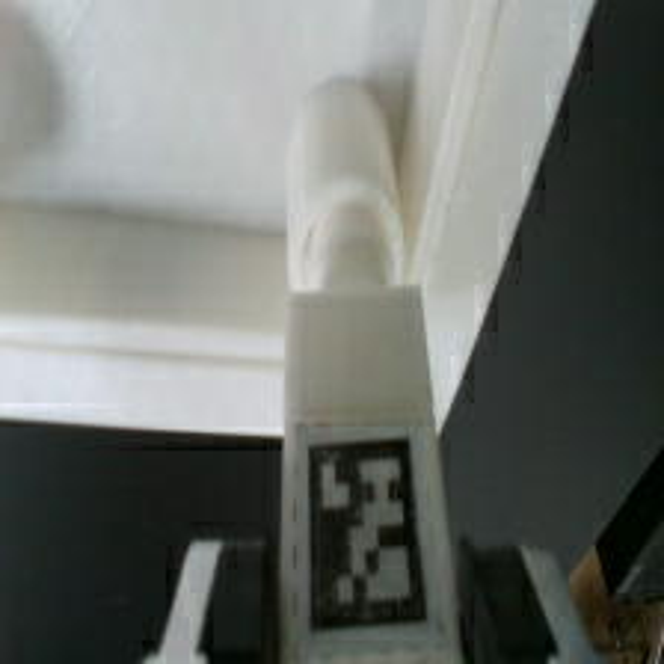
The estimated distance from the surface at (149, 289) to the surface at (131, 93) is 1.2 in.
A straight line from the surface at (481, 446) to the surface at (591, 380) would be 2.0 in long.
Relative to the camera, the surface at (629, 425) sits at a depth of 9.0 in.
Of the surface at (131, 93) and the surface at (481, 446), the one farther from the camera is the surface at (481, 446).
The camera sees the surface at (149, 289) at a depth of 5.5 in.
The depth at the surface at (591, 380) is 8.3 in.
Of the surface at (7, 579) and the surface at (217, 96), the more remote from the camera is the surface at (7, 579).
